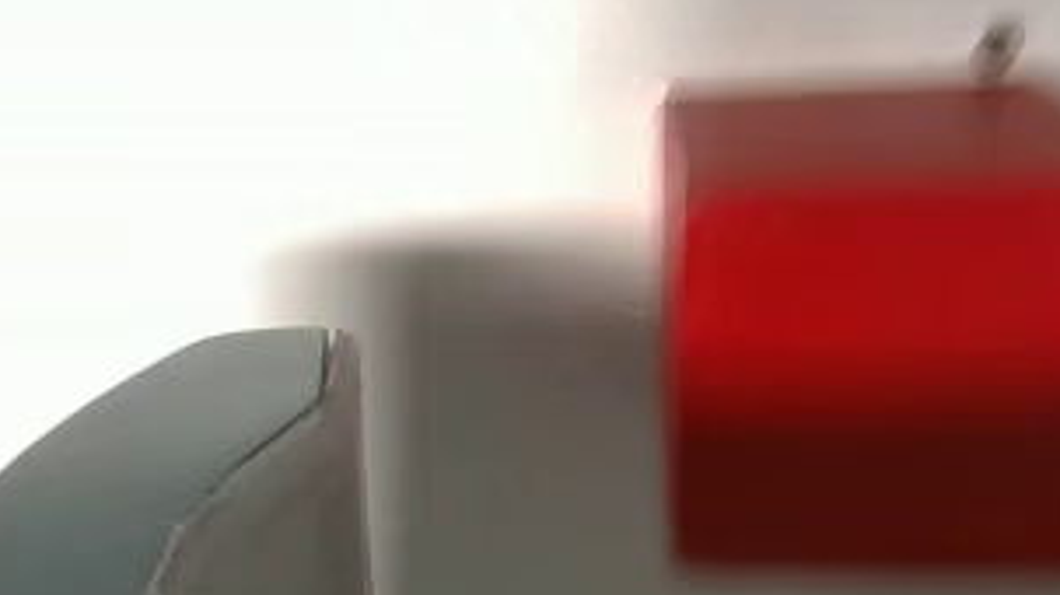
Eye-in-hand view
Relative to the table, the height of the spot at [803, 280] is 40 mm.
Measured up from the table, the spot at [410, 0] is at 0 mm.
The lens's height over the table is 159 mm.
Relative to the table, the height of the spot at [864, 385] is 40 mm.
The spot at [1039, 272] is 39 mm above the table.
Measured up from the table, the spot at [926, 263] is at 40 mm.
